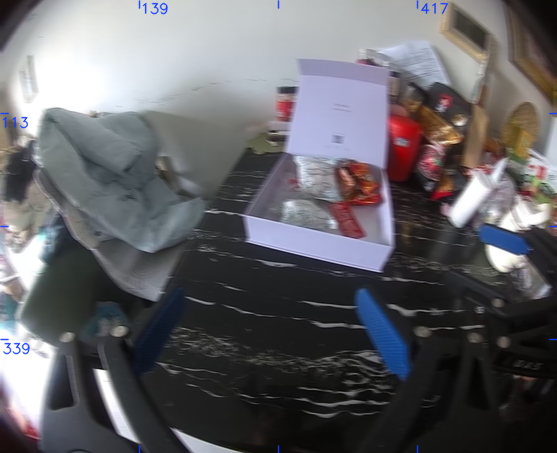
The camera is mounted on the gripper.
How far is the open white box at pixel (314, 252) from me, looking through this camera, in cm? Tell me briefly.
Maybe 31.7 centimetres.

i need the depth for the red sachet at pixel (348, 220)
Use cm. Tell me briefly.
The camera is 36.0 centimetres from the red sachet at pixel (348, 220).

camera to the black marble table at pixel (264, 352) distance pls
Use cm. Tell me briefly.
It's 22.8 centimetres away.

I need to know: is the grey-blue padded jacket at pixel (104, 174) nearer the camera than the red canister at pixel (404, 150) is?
no

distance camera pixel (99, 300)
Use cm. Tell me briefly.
68.9 centimetres, roughly.

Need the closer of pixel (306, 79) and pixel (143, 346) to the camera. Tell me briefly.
That would be pixel (143, 346).

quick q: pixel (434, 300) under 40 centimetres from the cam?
yes

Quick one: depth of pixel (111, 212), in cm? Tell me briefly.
52.7 centimetres or so.

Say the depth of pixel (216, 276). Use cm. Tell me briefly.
Maybe 31.0 centimetres.

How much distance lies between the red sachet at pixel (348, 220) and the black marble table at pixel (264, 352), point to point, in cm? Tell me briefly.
25.4 centimetres or so.

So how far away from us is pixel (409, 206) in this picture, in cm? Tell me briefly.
40.6 centimetres, roughly.

